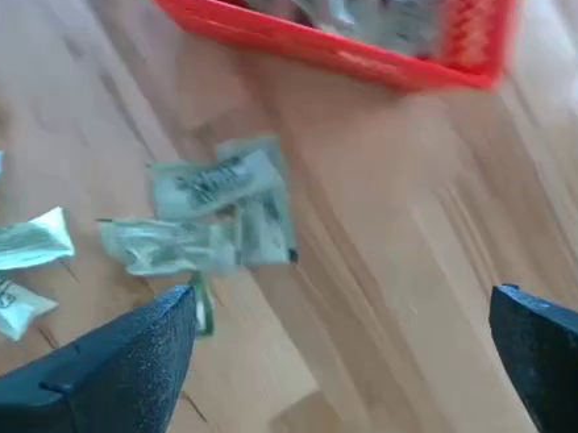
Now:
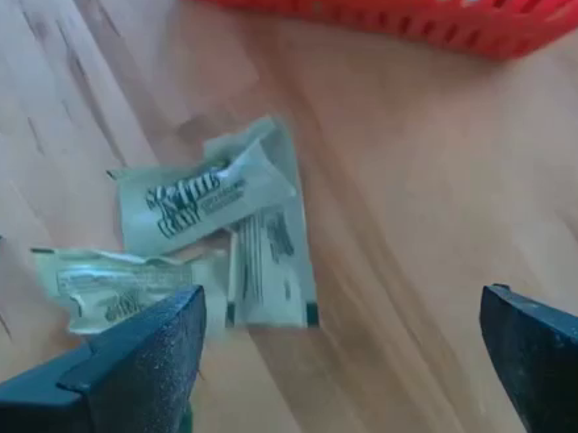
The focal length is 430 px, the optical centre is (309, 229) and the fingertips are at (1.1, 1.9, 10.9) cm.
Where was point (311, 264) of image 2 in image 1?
[292, 226]
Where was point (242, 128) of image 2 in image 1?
[243, 136]
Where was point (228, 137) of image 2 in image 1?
[234, 142]
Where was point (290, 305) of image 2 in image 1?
[277, 250]
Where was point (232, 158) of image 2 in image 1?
[240, 158]
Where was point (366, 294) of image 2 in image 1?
[323, 242]
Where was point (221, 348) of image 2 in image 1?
[231, 279]
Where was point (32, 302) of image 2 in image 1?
[94, 256]
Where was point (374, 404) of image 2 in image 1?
[329, 311]
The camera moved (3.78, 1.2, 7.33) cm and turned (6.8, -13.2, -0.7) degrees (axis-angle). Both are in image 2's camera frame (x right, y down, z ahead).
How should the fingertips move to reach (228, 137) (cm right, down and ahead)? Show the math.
Same point in image 1: (234, 142)
Lens distortion: small
With the camera's turn undone = (234, 142) rotated by (-6.8, 13.2, 0.7) degrees = (335, 195)
Disparity in x = 335 − 228 = 107 px
Pixels from centre = 335 − 309 = 26 px
Depth = (focal length × move right − pixels from centre × move ahead) ÷ disparity = (430 × 3.78 − 26 × 7.33) ÷ 107 = (1625.4 − 190.58) ÷ 107 = 1434.82 ÷ 107 = 13.4 cm
Right of the camera = (x − centre x) × depth ÷ focal length = (228 − 309) × 13.4 ÷ 430 = -2.5 cm
Down from the camera = (y − centre y) × depth ÷ focal length = (137 − 229) × 13.4 ÷ 430 = -2.9 cm
From the fingertips = (right, down, depth) − fingertips = (-2.5, -2.9, 13.4) − (1.1, 1.9, 10.9) = (-3.6, -4.8, 2.5) cm
Is that point where the fingertips would close? no
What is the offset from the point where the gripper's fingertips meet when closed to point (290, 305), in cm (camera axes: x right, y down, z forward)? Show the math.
Same point in image 1: (277, 250)
Lens distortion: small
With the camera's turn undone = (277, 250) rotated by (-6.8, 13.2, 0.7) degrees = (376, 303)
Disparity in x = 376 − 290 = 86 px
Pixels from centre = 376 − 309 = 67 px
Depth = (focal length × move right − pixels from centre × move ahead) ÷ disparity = (430 × 3.78 − 67 × 7.33) ÷ 86 = (1625.4 − 491.11) ÷ 86 = 1134.29 ÷ 86 = 13.2 cm
Right of the camera = (x − centre x) × depth ÷ focal length = (290 − 309) × 13.2 ÷ 430 = -0.6 cm
Down from the camera = (y − centre y) × depth ÷ focal length = (305 − 229) × 13.2 ÷ 430 = 2.3 cm
From the fingertips = (right, down, depth) − fingertips = (-0.6, 2.3, 13.2) − (1.1, 1.9, 10.9) = (-1.7, 0.4, 2.3) cm
Is that point where the fingertips would close? no
